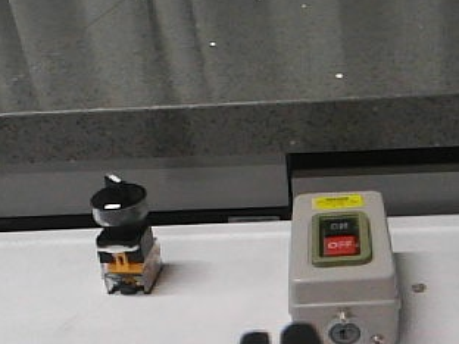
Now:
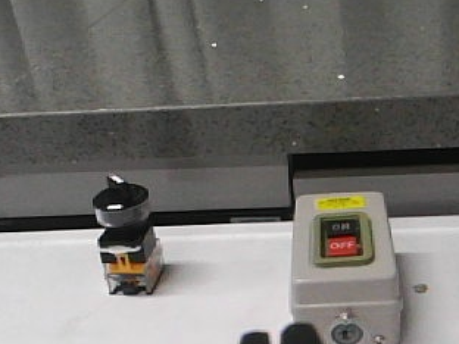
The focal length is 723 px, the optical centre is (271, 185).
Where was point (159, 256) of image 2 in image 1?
[157, 256]
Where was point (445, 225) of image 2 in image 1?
[443, 224]
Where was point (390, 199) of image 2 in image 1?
[388, 198]
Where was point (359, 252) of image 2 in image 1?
[357, 251]
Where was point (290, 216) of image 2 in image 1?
[288, 216]
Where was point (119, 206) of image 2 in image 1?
[117, 205]
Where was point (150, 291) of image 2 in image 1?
[148, 291]
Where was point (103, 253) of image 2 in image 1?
[101, 253]
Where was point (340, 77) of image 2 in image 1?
[338, 76]
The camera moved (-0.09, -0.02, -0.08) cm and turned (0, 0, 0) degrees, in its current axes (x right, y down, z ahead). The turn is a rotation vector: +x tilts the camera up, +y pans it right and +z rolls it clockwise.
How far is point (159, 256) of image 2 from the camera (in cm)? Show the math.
Same point in image 1: (157, 256)
Lens distortion: small
Without the rotation = (157, 256) rotated by (0, 0, 0) degrees = (157, 256)
Disparity in x = 157 - 159 = -2 px, too small to triangulate
Depth ≈ 48.2 cm
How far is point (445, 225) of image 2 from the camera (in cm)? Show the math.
Same point in image 1: (443, 224)
Lens distortion: small
Without the rotation = (443, 224) rotated by (0, 0, 0) degrees = (443, 224)
Disparity in x = 443 - 445 = -2 px, too small to triangulate
Depth ≈ 51.3 cm
